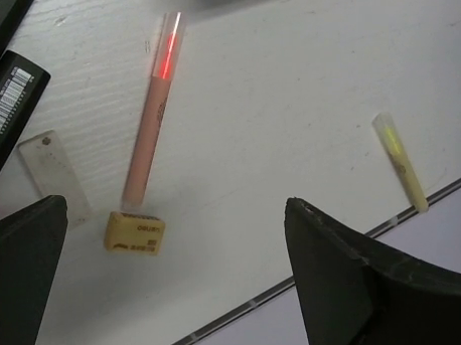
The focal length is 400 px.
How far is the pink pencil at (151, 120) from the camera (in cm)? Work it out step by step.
Actual size ≈ 12.0 cm
Edges: (130, 209), (177, 12)
Size in pixels = √((177 - 130)² + (209 - 12)²) = 203 px
Depth = focal length × actual size / size in pixels = 400 × 12.0 / 203 = 23.6 cm
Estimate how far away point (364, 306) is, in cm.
8.1
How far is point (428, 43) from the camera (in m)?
0.333
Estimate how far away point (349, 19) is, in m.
0.289
